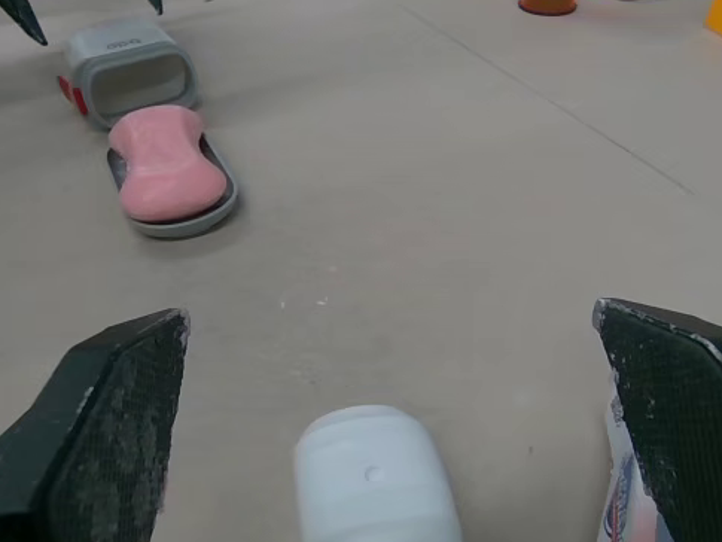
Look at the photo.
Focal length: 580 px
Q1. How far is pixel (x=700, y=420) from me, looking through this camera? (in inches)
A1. 2.9 in

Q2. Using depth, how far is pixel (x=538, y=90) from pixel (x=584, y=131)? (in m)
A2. 0.056 m

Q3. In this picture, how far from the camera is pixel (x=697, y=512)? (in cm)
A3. 7.5 cm

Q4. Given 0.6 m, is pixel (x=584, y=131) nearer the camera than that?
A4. yes

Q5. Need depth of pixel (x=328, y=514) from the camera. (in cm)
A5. 14.4 cm

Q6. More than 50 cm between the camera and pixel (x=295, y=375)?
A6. no

